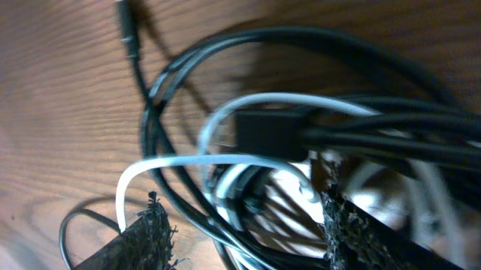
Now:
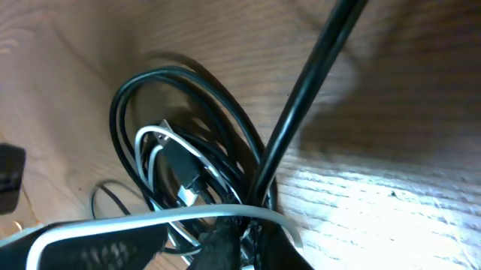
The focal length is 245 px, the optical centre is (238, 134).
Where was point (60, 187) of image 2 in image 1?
out of view
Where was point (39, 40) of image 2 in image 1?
out of view
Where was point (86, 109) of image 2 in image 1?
[16, 100]
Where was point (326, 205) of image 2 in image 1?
hidden
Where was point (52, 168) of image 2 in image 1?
out of view
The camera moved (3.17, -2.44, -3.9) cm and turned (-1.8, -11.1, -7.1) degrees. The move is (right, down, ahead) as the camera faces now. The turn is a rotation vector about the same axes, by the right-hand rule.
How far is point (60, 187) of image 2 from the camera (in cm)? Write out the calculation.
Match in image 1: out of view, so can't triangulate
Estimated depth ≈ 43.2 cm
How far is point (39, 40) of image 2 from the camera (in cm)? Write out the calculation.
Match in image 1: out of view, so can't triangulate
Estimated depth ≈ 27.5 cm
